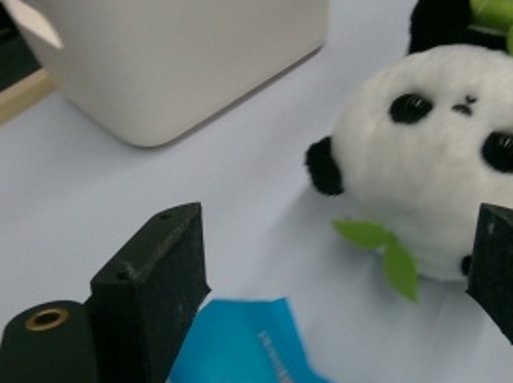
1. Which side of the green leaf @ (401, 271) is the plush on in the image, left or right?
Right
2. Toward the plush in the image: is the green leaf moved up or down?
Up
3. Would the green leaf turn out narrow enough for fingers spreading to 3.2 centimeters? Reply YES or NO.
YES
